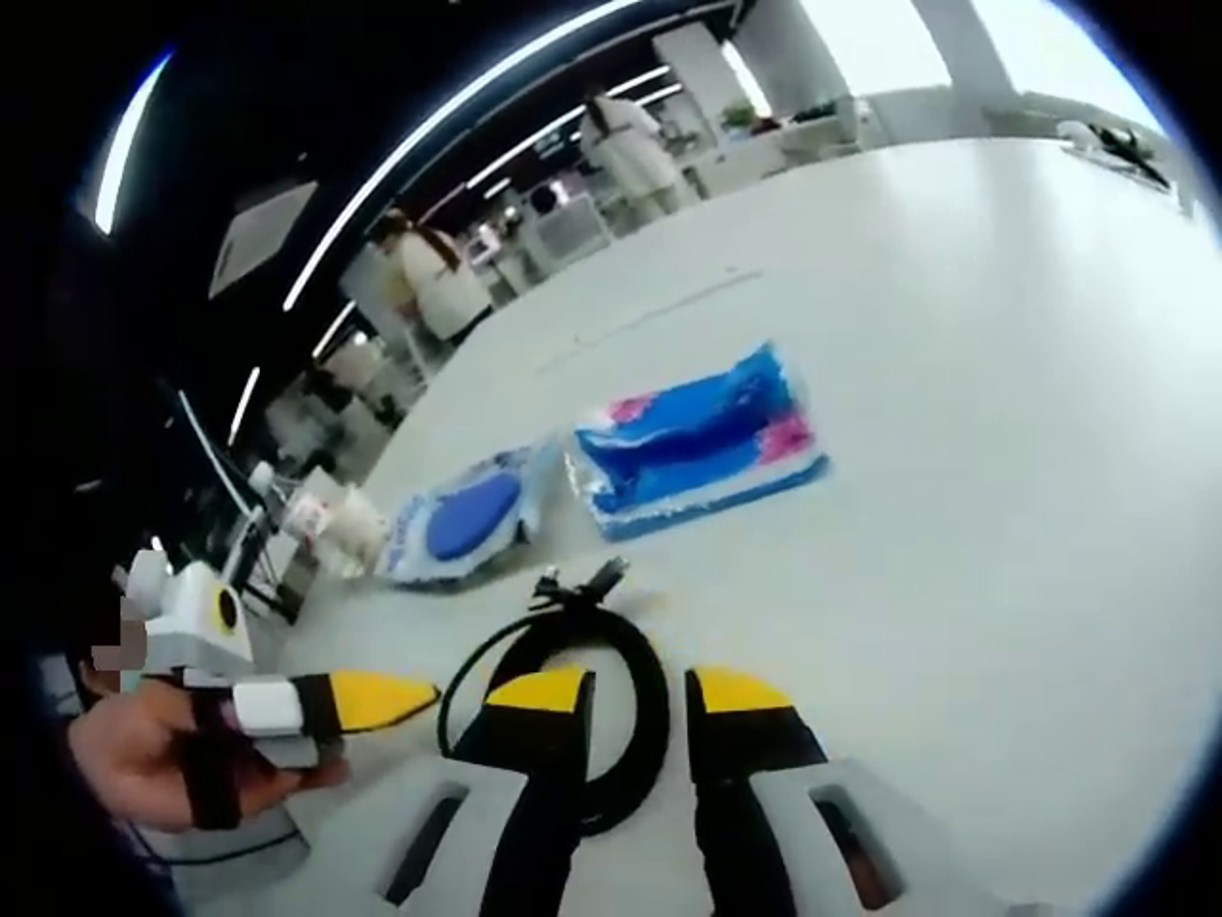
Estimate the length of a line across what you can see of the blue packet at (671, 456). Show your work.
Actual size ≈ 13.5 cm
Edges: (579, 493), (807, 404)
Size in the image = √((807 − 579)² + (493 − 404)²) = 245 px
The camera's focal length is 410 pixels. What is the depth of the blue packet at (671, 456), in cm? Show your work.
Depth = focal length × actual size ÷ size in the image = 410 × 13.5 ÷ 245 = 22.6 cm
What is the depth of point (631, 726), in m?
0.140
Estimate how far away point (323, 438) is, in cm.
349.8
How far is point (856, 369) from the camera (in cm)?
20.2
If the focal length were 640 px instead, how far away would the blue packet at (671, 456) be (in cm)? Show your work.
Depth = focal length × actual size ÷ size in the image = 640 × 13.5 ÷ 245 = 35.3 cm
